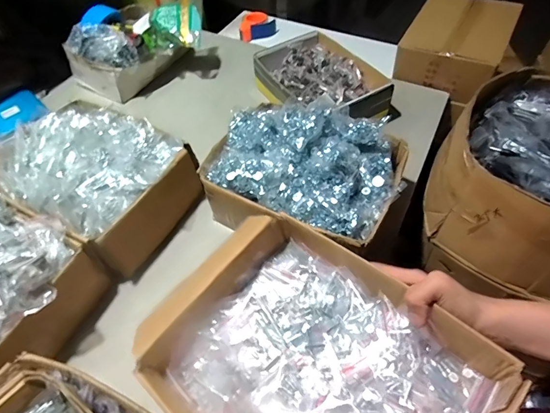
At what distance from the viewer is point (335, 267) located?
47.2 cm

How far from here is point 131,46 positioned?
36.06 inches

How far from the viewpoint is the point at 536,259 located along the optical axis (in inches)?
23.91

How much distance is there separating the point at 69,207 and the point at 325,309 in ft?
1.466

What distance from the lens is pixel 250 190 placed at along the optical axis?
606 millimetres

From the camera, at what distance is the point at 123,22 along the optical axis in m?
1.053

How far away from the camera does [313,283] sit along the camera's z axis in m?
0.468

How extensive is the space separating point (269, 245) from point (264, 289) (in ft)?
0.196

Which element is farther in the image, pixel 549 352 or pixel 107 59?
pixel 107 59

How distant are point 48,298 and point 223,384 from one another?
290mm

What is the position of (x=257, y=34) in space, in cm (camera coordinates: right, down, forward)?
(-6.4, -64.4, 131.8)

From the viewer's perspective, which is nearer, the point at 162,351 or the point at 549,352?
the point at 549,352

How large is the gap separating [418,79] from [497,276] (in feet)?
1.903

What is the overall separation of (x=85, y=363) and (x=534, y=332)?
617 mm

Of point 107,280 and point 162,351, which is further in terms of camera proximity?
point 107,280

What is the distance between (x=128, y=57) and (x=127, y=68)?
0.038 meters

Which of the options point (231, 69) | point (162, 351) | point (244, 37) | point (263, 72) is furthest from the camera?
point (244, 37)

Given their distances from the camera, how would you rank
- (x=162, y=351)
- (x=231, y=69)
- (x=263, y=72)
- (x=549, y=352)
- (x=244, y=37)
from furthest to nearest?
1. (x=244, y=37)
2. (x=231, y=69)
3. (x=263, y=72)
4. (x=162, y=351)
5. (x=549, y=352)

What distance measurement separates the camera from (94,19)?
0.959 metres

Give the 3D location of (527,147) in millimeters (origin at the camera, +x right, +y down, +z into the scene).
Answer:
(493, -114, 679)

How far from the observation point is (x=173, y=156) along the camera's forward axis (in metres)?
0.664

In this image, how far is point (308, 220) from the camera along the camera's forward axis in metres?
0.575

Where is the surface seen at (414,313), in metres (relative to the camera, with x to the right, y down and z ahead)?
(0.147, 0.113, 0.371)
